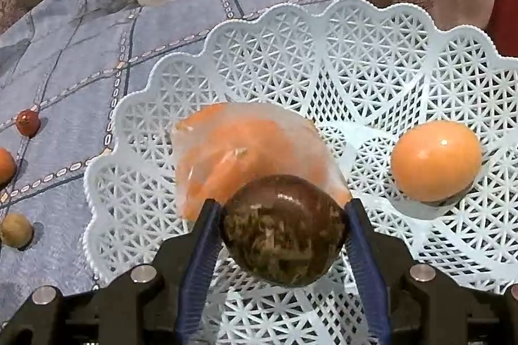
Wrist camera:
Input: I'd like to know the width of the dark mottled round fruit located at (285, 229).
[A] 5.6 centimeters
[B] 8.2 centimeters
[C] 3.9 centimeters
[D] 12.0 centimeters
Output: C
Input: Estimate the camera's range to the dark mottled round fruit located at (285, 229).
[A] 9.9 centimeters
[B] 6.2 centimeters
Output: A
